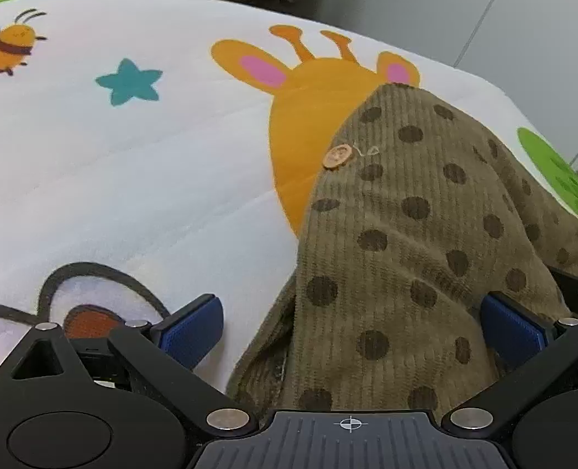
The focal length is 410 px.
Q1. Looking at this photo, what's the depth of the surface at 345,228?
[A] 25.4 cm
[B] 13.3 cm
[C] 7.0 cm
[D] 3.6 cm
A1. [B]

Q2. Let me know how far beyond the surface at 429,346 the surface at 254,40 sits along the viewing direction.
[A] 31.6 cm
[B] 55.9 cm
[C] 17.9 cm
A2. [C]

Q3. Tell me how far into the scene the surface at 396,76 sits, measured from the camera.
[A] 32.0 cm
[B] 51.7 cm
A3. [A]

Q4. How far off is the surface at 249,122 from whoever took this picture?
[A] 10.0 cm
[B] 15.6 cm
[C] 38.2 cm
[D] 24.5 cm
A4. [D]

